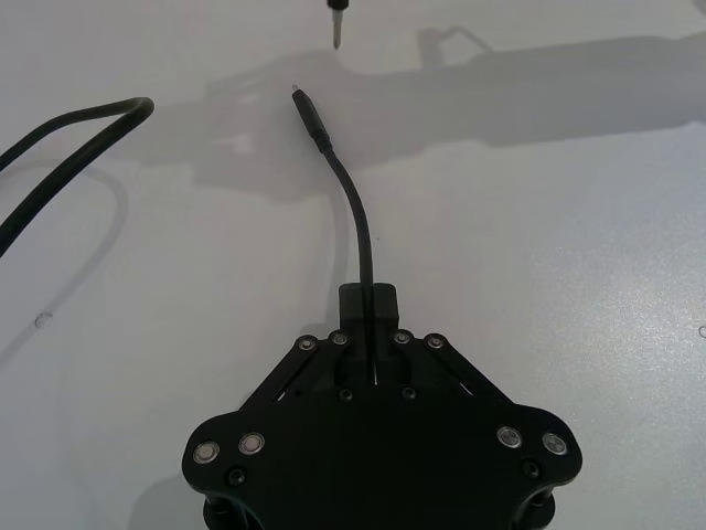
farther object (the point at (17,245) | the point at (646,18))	the point at (646,18)
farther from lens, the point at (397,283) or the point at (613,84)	the point at (613,84)
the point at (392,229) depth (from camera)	0.20 metres
